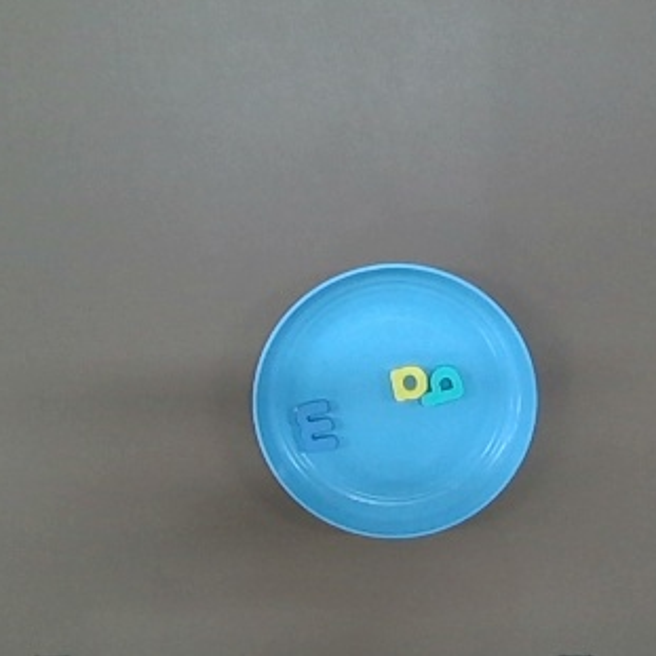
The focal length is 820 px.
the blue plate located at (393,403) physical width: 19.7 centimetres.
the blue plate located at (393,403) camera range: 59.1 centimetres.
